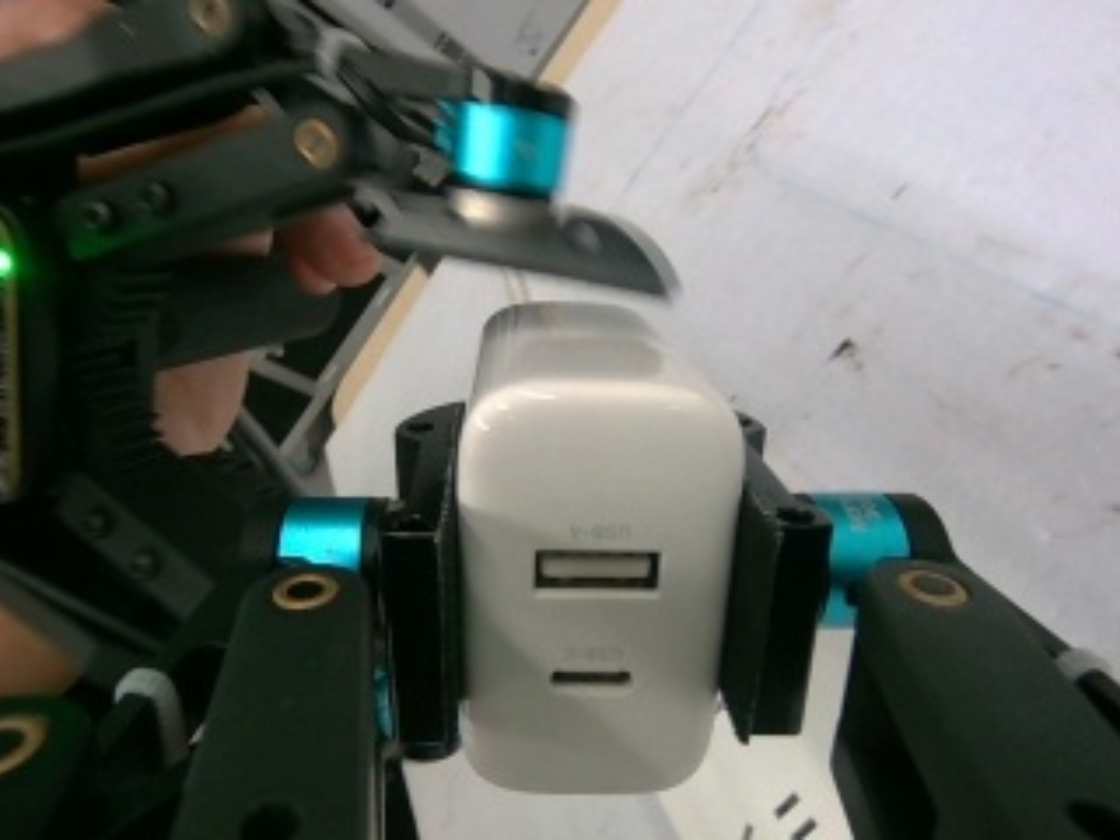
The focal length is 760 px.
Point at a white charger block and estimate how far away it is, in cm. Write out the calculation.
Position in the image: (603, 446)
Edge pixels: (463, 540), (728, 560)
Apparent span = √((728 - 463)² + (560 - 540)²) = 266 px
Actual span ≈ 3.0 cm
Distance = focal length · actual span / apparent span = 760 · 3.0 / 266 = 8.6 cm
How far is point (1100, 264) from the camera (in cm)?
19.8
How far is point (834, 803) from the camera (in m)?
0.172
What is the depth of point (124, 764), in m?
0.060
